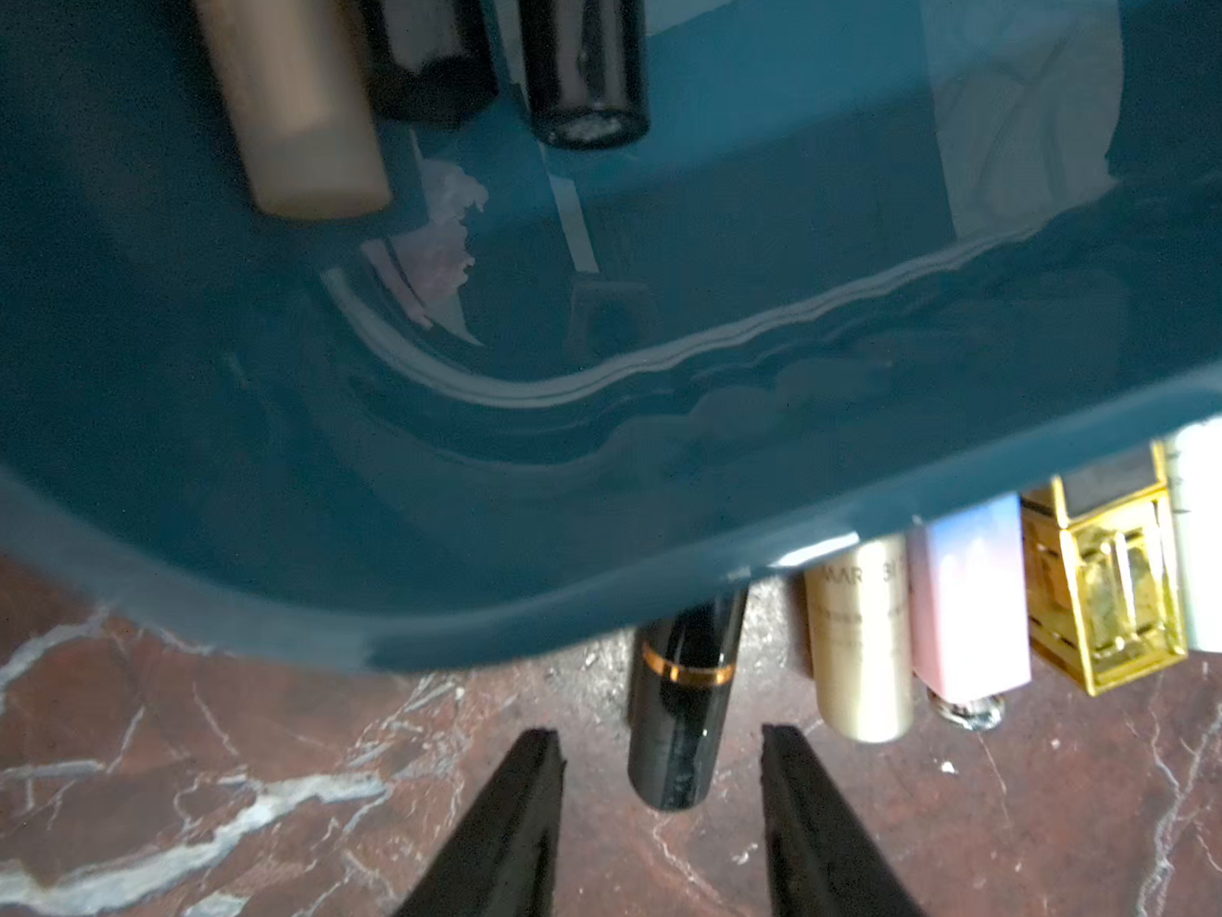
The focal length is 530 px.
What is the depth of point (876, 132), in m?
0.10
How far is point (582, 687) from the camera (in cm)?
12.4
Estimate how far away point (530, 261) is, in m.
0.10
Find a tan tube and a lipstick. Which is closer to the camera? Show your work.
Tan tube: at (278, 33), depth ≈ 7.8 cm
Lipstick: at (687, 646), depth ≈ 10.5 cm
Comparison: 7.8 < 10.5
Closer to the camera: tan tube
